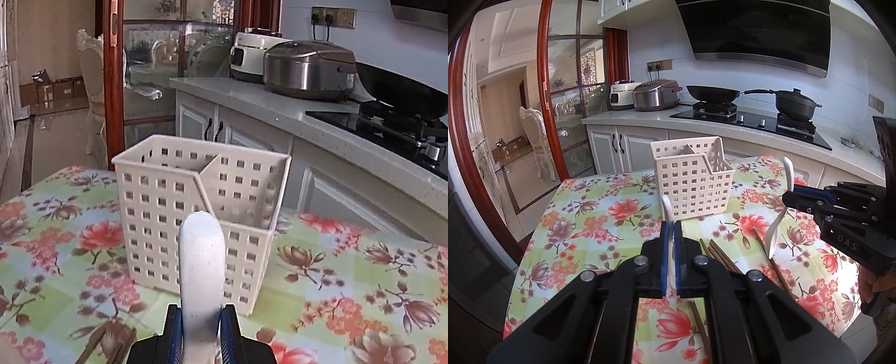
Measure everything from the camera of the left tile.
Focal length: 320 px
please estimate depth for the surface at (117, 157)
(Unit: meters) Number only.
0.281

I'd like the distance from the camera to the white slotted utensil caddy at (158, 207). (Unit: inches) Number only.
11.2

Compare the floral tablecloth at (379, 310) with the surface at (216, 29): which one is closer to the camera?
floral tablecloth at (379, 310)

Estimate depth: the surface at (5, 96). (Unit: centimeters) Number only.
267.9

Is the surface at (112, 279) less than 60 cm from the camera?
Yes.

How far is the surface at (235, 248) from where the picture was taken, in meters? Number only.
0.277

